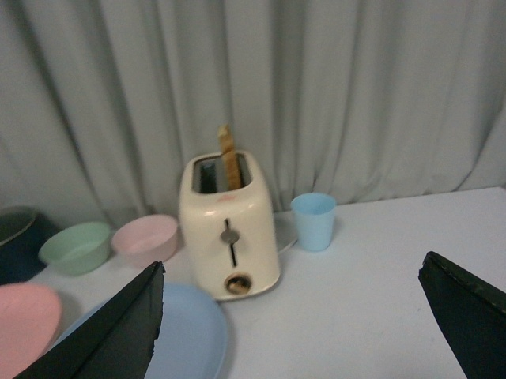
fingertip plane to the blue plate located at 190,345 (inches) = 6.9
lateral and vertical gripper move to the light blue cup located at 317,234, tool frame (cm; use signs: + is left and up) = (-9.9, -25.7)
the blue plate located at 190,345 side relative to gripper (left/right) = left
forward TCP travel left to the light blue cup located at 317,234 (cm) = 34.9
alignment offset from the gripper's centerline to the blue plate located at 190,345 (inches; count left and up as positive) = (3.5, -11.9)
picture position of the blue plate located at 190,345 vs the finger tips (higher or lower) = lower
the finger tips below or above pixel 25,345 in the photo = above
